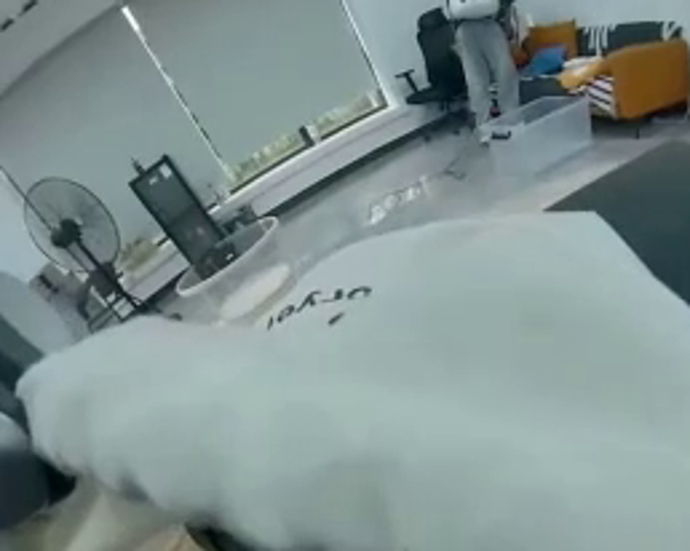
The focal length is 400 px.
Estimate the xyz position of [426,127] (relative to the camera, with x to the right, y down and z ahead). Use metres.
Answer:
(0.782, -1.547, 4.258)

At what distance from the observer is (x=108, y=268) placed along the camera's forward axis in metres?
3.038

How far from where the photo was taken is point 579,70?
2.282 meters

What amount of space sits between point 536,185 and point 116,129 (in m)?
3.568

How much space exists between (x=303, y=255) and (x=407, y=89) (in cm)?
234.9

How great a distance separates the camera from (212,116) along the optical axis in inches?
154.32

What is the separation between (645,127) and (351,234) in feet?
6.605

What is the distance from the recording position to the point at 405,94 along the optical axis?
4184 mm

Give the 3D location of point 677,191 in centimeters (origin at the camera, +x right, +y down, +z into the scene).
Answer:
(22.3, -7.6, 23.5)

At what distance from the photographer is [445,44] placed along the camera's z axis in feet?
11.827

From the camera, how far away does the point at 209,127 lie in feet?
12.937

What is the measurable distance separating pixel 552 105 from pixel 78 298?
13.040ft

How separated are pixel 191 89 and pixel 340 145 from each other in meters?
1.459

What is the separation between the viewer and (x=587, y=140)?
7.488ft

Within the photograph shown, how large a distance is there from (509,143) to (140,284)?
334.1cm

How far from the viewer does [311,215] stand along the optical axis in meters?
3.588

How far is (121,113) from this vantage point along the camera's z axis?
369.9 cm

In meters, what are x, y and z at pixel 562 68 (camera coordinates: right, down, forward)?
(1.418, -1.557, 2.645)
